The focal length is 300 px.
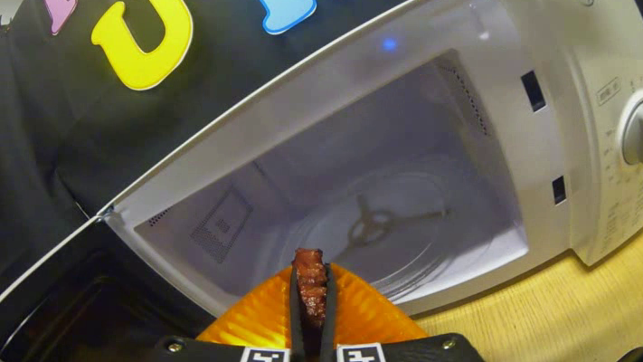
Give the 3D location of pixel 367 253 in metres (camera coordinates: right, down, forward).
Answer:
(0.044, 0.080, 0.274)

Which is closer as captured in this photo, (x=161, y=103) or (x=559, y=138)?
(x=559, y=138)

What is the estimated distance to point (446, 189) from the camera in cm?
28.1

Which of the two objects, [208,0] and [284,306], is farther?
[208,0]

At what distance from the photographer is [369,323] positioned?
9.1 cm

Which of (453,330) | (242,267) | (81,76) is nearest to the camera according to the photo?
(453,330)

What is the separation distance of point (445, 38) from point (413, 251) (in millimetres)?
200

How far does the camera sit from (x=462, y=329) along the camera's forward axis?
0.602 ft

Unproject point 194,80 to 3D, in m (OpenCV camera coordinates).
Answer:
(-0.263, -0.235, 0.540)

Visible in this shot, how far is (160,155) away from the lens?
0.62 m

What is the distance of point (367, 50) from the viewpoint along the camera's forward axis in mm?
109

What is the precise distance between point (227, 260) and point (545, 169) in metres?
0.28

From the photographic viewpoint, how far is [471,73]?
4.36 inches

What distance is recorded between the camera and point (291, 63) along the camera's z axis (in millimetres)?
505

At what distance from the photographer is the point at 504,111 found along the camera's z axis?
0.12 meters

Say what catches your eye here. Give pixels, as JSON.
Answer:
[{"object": "white microwave", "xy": [566, 85]}, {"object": "clear round glass plate", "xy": [399, 239]}, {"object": "pale wooden table", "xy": [593, 320]}]

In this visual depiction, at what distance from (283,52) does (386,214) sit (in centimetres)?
39.3

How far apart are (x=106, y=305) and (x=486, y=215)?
309 millimetres
